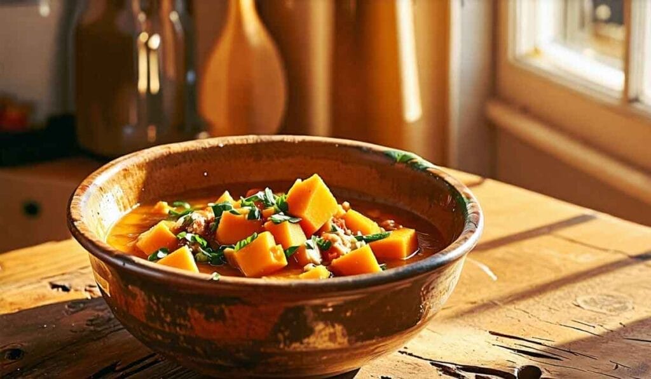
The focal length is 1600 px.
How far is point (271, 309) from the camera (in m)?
0.794
